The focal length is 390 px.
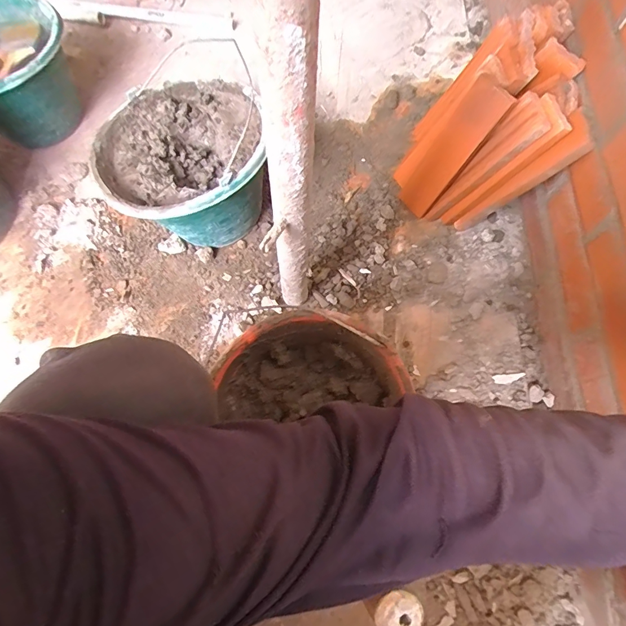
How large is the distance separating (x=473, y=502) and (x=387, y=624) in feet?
0.310

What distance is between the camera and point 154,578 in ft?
0.473

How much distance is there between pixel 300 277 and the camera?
22.08 inches

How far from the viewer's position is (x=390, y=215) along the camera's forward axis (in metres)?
0.715

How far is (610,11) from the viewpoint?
1.639 feet

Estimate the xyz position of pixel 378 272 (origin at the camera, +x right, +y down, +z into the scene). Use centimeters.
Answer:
(11.5, -7.0, 67.5)

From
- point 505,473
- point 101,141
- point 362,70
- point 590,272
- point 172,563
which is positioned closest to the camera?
point 172,563

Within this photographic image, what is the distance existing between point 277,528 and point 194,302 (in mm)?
559

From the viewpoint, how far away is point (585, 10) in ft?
1.821

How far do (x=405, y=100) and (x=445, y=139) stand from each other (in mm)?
285

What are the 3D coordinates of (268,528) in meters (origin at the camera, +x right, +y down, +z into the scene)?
(-0.019, 0.090, 0.163)

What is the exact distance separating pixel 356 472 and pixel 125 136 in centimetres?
64.7

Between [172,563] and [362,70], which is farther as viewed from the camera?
[362,70]

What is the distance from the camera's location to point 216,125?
64.8 cm

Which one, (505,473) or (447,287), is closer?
(505,473)

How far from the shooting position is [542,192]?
2.135 ft

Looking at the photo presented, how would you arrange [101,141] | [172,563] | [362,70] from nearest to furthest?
[172,563]
[101,141]
[362,70]

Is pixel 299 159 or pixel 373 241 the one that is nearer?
pixel 299 159

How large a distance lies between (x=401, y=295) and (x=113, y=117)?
553 mm

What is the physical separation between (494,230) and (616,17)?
1.030 ft

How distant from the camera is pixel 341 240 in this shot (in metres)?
0.702

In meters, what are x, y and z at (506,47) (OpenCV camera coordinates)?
(0.288, -0.394, 0.574)

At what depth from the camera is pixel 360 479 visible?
19.5cm
